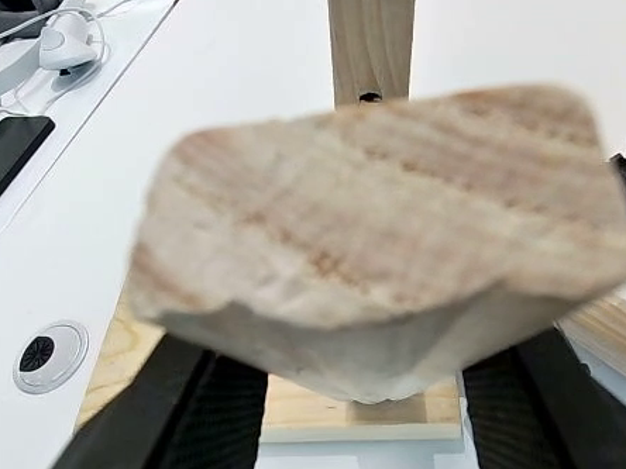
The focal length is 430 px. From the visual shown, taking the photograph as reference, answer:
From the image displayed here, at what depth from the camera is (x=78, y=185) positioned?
1.521ft

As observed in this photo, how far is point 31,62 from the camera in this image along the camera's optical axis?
2.026 ft

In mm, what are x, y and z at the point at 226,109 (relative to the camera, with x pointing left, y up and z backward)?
(91, 132, -486)

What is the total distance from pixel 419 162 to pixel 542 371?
0.119 feet

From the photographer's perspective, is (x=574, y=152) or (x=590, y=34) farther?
(x=590, y=34)

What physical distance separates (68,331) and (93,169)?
191 mm

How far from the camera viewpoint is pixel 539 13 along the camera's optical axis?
18.37 inches

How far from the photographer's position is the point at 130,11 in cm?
68.4

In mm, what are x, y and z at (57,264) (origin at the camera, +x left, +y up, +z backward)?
(221, -28, -400)

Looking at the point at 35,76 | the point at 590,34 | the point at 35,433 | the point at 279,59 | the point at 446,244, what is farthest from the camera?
the point at 35,76

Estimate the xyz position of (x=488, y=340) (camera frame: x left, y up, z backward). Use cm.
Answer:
(-2.6, -1.5, -5.9)

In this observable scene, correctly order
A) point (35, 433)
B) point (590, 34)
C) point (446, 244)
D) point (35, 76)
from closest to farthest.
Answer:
point (446, 244) → point (35, 433) → point (590, 34) → point (35, 76)

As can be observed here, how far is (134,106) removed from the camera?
1.733 feet

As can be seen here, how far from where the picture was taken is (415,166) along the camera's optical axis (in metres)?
0.056

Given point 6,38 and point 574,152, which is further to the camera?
point 6,38

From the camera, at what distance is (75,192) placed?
17.98 inches

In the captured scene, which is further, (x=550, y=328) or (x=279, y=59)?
(x=279, y=59)

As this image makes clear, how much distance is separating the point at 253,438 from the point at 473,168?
65mm

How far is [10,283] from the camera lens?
15.69 inches

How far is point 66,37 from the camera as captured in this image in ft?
1.931

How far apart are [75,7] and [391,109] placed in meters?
0.731

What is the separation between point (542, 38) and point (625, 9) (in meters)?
0.098

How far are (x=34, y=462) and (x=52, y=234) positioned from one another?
21.0 centimetres
